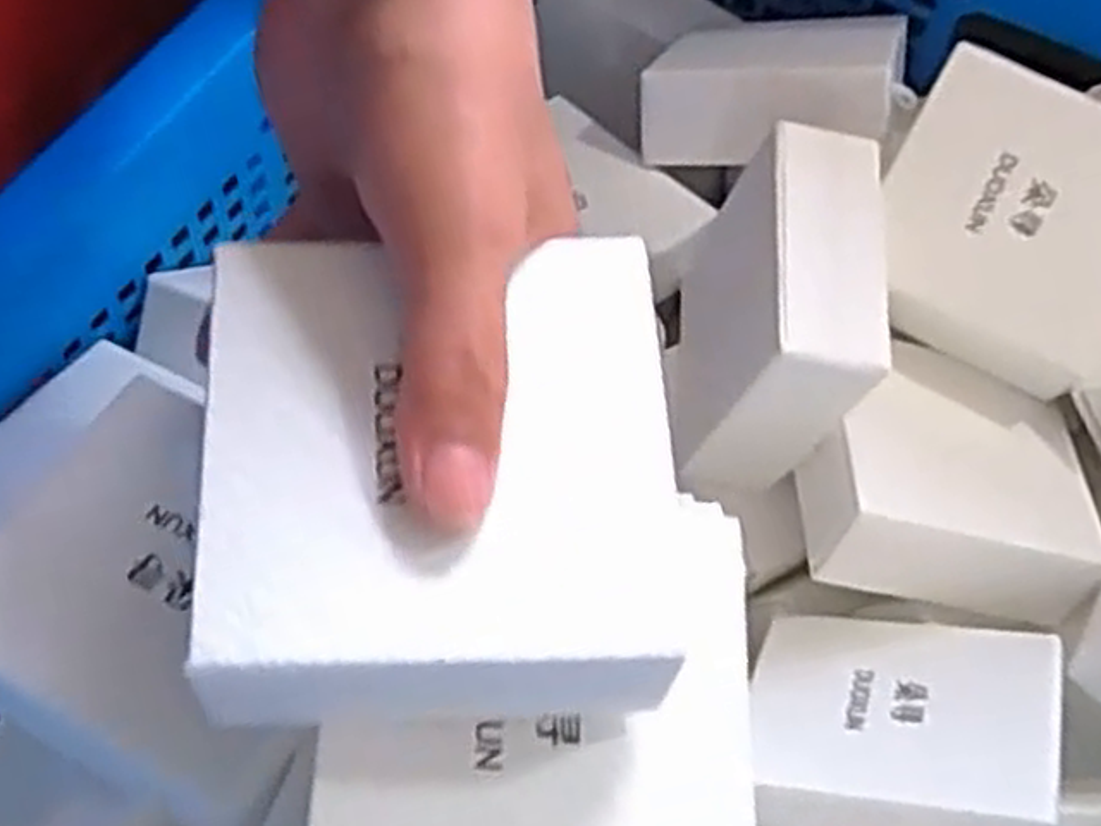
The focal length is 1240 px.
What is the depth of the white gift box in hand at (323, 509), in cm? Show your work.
Edge pixels: (197, 499), (680, 499)
True size ≈ 9.6 cm
Apparent size = 680 - 197 = 483 px
Distance from the camera = focal length × true size / apparent size = 1240 × 9.6 / 483 = 24.6 cm
